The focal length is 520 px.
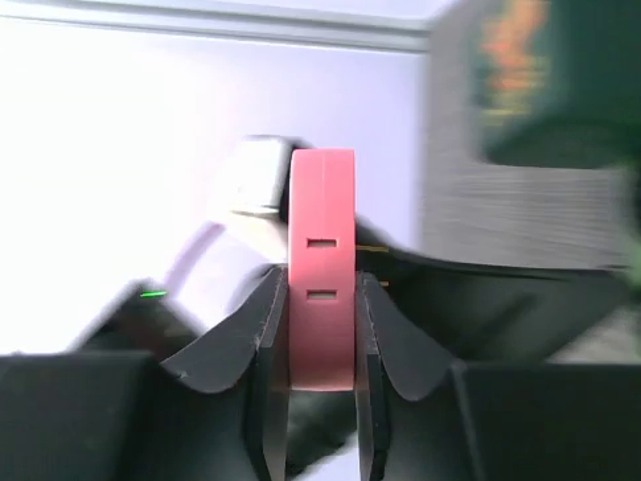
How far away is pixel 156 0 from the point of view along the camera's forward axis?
1.605ft

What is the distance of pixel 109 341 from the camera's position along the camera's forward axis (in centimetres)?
20.7

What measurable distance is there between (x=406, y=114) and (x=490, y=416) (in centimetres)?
55.0

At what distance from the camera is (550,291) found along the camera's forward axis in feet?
0.647

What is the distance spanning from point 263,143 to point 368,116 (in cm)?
32.6

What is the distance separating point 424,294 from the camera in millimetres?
215

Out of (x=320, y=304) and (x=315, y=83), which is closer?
(x=320, y=304)

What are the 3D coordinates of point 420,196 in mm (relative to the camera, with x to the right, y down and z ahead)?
(105, -47, 538)

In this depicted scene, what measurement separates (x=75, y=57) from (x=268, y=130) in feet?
0.664

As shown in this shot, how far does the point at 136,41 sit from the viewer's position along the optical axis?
51.4 cm

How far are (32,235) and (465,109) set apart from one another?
44.2 centimetres

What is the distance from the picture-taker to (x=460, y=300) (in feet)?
0.686

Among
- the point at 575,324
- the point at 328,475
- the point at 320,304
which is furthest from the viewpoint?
the point at 328,475

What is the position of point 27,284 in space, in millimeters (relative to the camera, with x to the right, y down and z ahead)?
(-303, 45, 541)

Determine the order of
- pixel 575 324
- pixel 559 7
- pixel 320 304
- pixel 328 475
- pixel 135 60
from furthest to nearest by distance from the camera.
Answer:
pixel 328 475
pixel 135 60
pixel 575 324
pixel 559 7
pixel 320 304

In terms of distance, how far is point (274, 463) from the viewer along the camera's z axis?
83mm

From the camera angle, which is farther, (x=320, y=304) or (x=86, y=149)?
(x=86, y=149)

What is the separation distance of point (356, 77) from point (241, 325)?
0.488m

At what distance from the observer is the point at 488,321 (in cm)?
20.4

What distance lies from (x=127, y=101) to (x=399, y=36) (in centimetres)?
28.8

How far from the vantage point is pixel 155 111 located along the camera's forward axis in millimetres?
528

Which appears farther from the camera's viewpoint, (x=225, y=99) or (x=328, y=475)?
(x=328, y=475)

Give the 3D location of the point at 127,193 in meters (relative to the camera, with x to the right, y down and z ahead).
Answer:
(-0.199, -0.049, 0.538)
